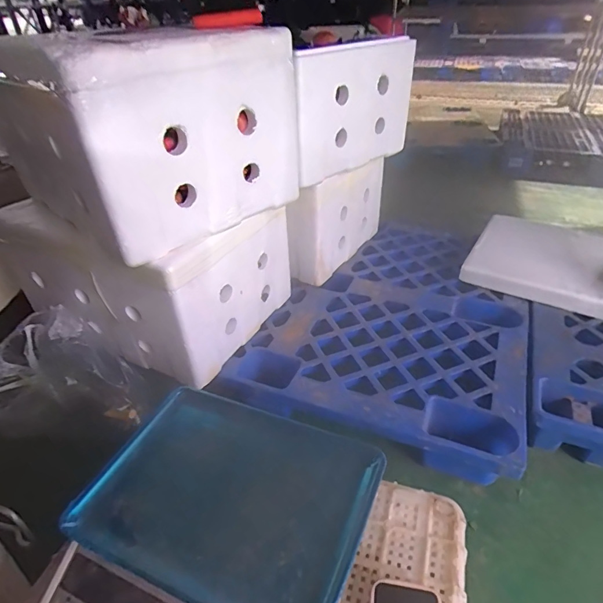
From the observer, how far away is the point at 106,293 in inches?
36.88

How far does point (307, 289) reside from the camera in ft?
4.40

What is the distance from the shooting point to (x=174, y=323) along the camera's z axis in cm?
87.9

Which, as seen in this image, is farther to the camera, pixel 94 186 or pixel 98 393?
pixel 98 393

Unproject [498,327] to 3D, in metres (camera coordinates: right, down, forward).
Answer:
(0.545, 0.073, 1.153)

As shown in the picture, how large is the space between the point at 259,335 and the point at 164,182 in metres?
0.51

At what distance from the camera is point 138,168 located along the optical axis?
73.8 centimetres

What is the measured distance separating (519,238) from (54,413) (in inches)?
59.31

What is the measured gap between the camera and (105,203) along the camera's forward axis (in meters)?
0.75

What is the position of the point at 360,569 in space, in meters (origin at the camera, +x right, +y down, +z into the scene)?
(0.075, 0.343, 0.529)

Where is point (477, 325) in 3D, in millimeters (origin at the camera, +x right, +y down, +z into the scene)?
(491, 67, 1163)

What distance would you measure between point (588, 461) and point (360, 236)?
0.93 meters

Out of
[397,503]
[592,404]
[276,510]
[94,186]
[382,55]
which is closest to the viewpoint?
[276,510]

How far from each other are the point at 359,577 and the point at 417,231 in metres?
1.33

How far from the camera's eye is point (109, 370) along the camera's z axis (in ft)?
3.24

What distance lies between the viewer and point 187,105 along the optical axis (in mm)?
734

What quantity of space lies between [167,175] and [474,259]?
3.239ft

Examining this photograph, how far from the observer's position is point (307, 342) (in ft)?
3.74

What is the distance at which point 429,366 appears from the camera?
1059mm

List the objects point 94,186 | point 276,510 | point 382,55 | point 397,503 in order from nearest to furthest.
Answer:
point 276,510 → point 397,503 → point 94,186 → point 382,55

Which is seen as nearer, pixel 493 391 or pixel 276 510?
pixel 276 510

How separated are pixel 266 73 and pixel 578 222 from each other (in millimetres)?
1863

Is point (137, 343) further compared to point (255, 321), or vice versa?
point (255, 321)
